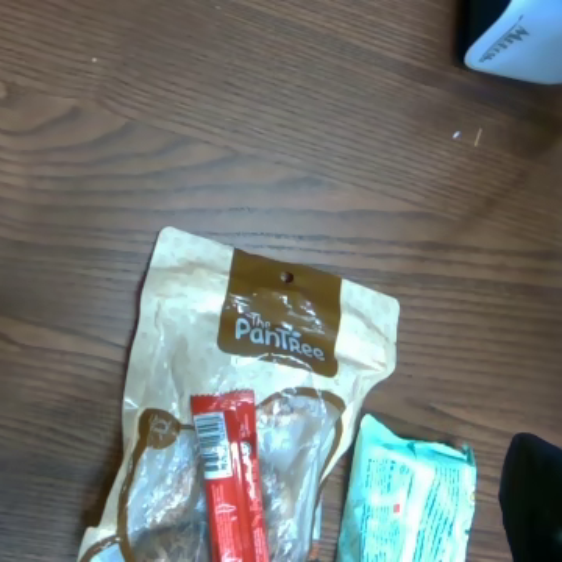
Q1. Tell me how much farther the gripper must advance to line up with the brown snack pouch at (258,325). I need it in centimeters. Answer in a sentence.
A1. For the fingertips to be even with the brown snack pouch at (258,325), the arm must advance 16.4 cm.

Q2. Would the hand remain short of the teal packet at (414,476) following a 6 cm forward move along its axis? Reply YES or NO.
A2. YES

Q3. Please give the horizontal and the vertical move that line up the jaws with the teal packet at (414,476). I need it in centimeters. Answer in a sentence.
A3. The planar move that aligns the end effector with the teal packet at (414,476) is 10.7 cm right and 15.3 cm down.

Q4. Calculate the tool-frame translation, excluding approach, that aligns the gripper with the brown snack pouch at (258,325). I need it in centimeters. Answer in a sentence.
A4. To center the brown snack pouch at (258,325) on the tool axis, the gripper moves 1.7 cm right and 6.8 cm down.

